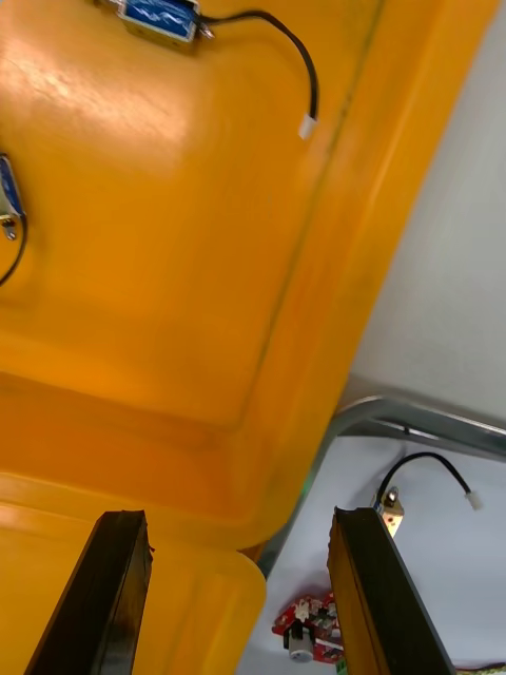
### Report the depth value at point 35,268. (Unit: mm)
Point 35,268 sits about 205 mm away.

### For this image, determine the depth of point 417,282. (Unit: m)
0.215 m from the camera.

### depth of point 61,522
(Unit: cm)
17.4 cm from the camera.

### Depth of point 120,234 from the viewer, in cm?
Roughly 20.1 cm.

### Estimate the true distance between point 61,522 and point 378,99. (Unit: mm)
Roughly 212 mm.

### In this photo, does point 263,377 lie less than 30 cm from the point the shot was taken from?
Yes.

